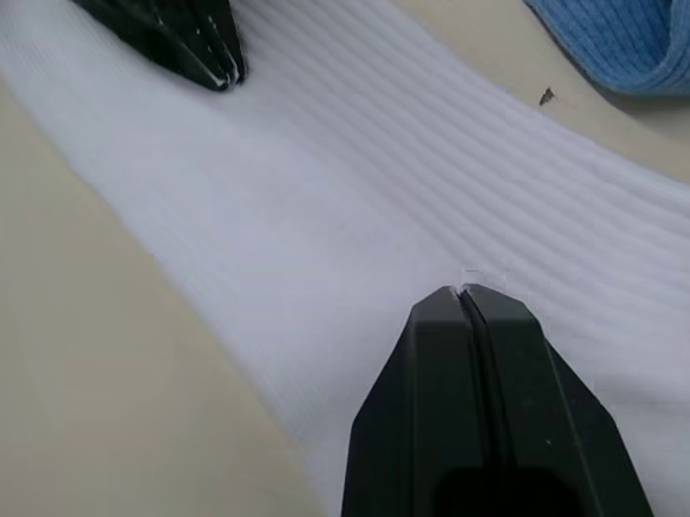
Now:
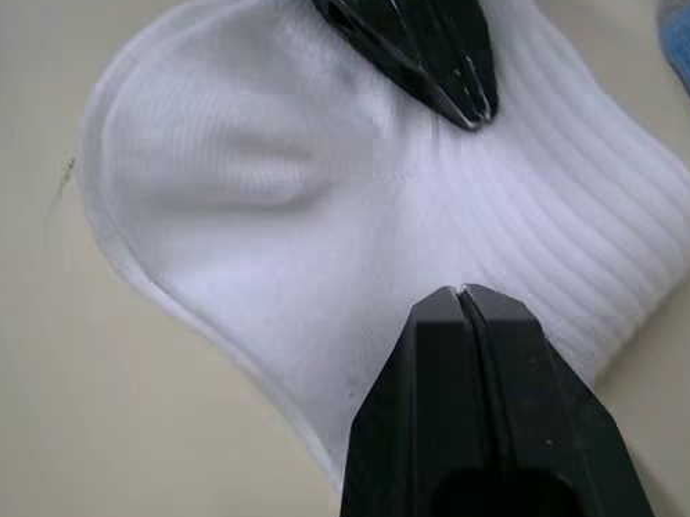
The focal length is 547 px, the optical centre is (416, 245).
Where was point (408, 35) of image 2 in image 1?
moved
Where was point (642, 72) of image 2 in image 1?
[504, 6]
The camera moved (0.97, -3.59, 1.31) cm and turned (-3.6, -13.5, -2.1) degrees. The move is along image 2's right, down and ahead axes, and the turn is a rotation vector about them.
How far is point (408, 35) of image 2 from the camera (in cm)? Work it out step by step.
Same point in image 1: it moved, so can't triangulate
Estimated depth ≈ 10.8 cm
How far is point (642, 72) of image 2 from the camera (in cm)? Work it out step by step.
Same point in image 1: (504, 6)
Lens distortion: small
With the camera's turn undone = (504, 6) rotated by (3.6, 13.5, 2.1) degrees = (660, -49)
Shift in y = -49 − 72 = -121 px
Pixels from centre = -49 − 245 = -294 px
Depth = (focal length × move down − pixels from centre × move ahead) ÷ shift = (547 × (-3.59) − (-294) × 1.31) ÷ (-121) = (-1963.73 − (-385.14)) ÷ (-121) = -1578.59 ÷ (-121) = 13.0 cm
